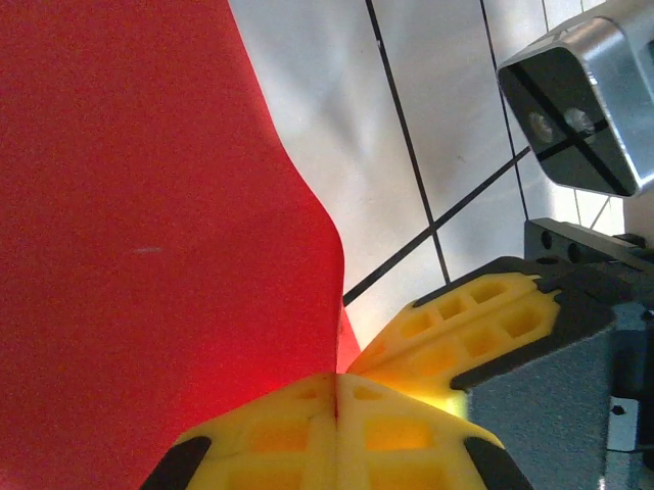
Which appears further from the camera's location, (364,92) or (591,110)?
(364,92)

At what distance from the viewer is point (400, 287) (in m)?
0.160

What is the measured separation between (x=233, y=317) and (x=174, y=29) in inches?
2.96

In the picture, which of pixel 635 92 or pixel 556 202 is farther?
pixel 556 202

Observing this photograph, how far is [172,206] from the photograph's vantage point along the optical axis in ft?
0.323

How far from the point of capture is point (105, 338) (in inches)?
3.46

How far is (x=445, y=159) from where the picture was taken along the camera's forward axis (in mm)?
185

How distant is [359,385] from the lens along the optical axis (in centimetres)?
8.4

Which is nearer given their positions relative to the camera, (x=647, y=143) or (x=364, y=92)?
(x=647, y=143)

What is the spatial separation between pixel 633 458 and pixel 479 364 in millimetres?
49

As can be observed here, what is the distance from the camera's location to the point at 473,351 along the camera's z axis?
104mm

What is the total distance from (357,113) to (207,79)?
5.8 centimetres

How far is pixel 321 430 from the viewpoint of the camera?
6.7 cm

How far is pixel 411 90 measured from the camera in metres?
0.168

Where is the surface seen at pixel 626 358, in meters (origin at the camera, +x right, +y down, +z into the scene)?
(0.072, 0.027, 0.096)

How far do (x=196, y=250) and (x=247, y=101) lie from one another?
1.76 inches

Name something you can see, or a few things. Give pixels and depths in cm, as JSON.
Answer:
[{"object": "red paper sheet", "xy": [154, 235], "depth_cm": 9.5}]

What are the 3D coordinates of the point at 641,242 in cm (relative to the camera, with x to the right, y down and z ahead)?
(9.8, -0.2, 12.3)
